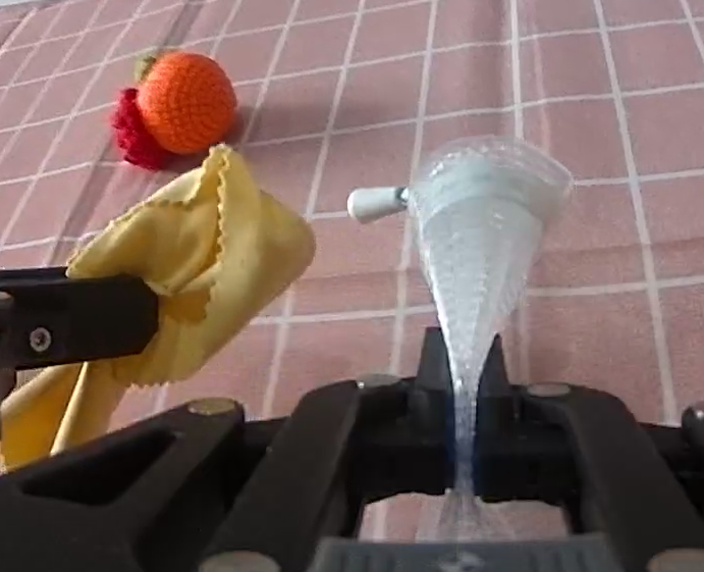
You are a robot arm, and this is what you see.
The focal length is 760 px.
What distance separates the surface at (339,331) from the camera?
Measured from the camera, the surface at (339,331) is 23.7 centimetres away.
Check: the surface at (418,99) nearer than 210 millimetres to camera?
No
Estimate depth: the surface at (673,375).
From where the picture was taken, the surface at (673,375) is about 19.1 centimetres away.
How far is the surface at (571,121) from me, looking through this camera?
The distance between the lens and the surface at (571,121) is 26.5 centimetres.
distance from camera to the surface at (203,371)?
The camera is separated from the surface at (203,371) by 24.3 centimetres.
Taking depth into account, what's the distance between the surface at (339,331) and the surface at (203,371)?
The surface at (203,371) lies at a distance from the surface at (339,331) of about 4.7 centimetres.
